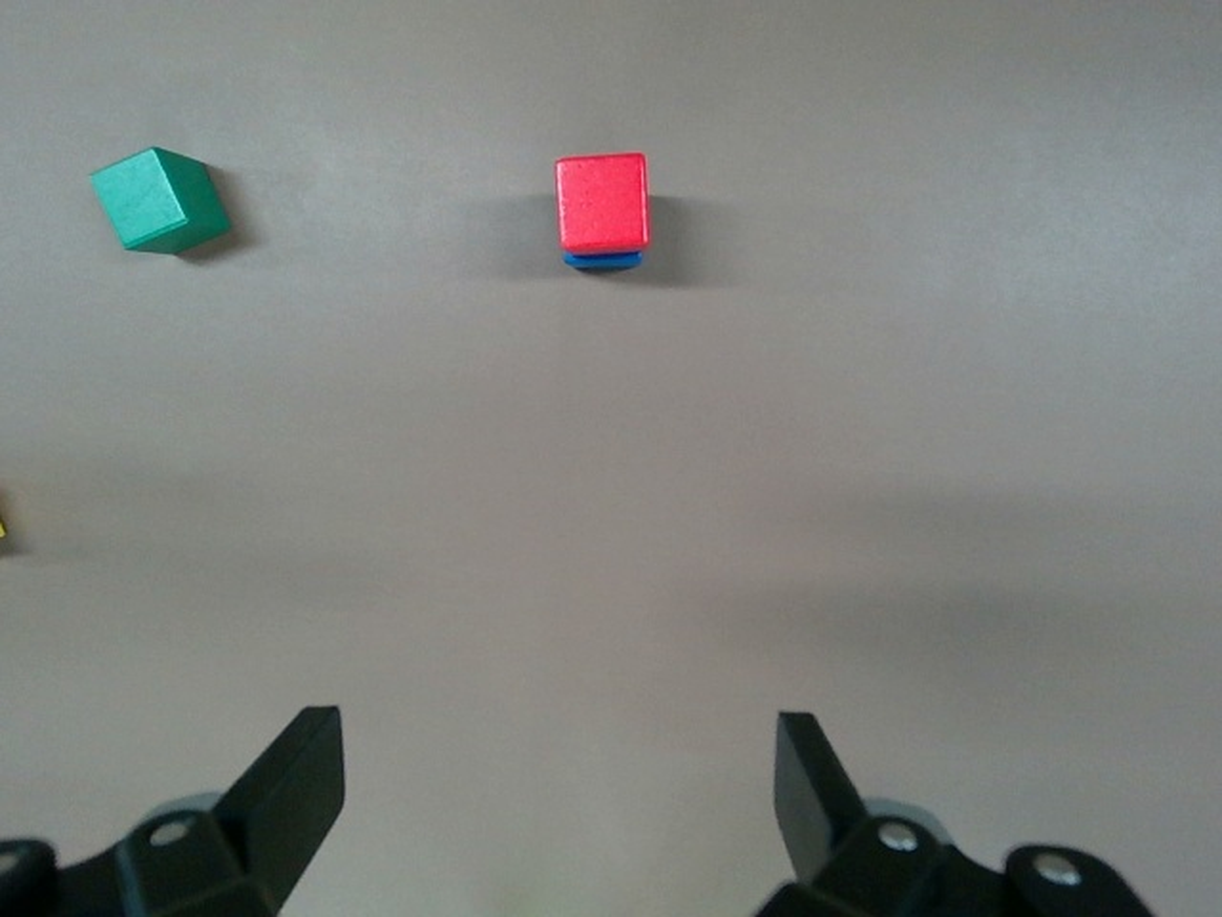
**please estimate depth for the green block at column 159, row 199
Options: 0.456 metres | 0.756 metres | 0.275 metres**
0.456 metres

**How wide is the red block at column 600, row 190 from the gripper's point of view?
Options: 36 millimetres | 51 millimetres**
51 millimetres

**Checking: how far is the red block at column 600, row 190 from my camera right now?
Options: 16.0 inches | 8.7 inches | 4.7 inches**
16.0 inches

